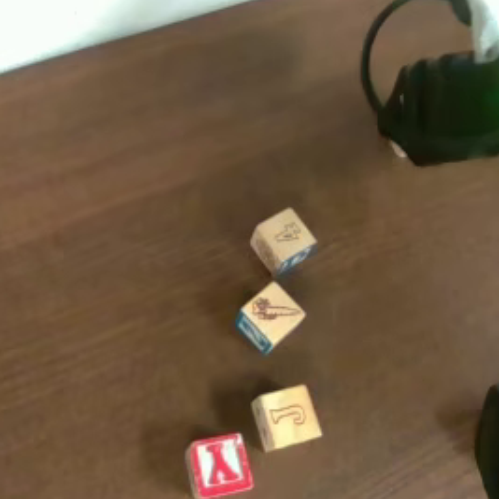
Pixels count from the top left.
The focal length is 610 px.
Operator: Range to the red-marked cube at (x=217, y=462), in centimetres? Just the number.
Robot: 34.0
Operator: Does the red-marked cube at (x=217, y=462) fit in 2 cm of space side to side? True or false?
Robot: false
